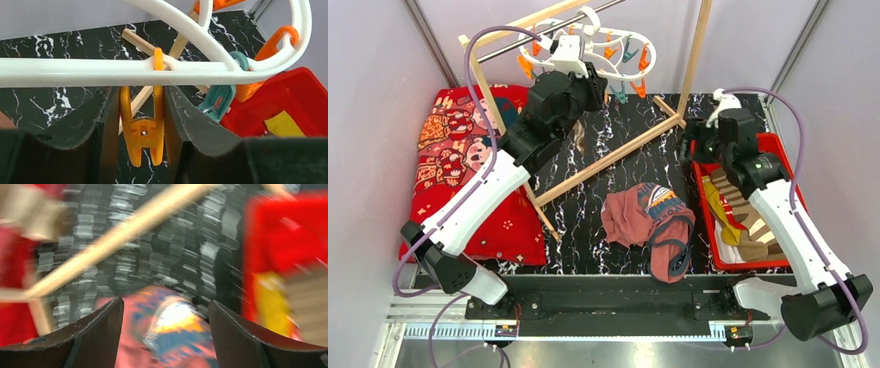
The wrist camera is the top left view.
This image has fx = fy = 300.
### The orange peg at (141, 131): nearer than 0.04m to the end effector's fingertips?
Yep.

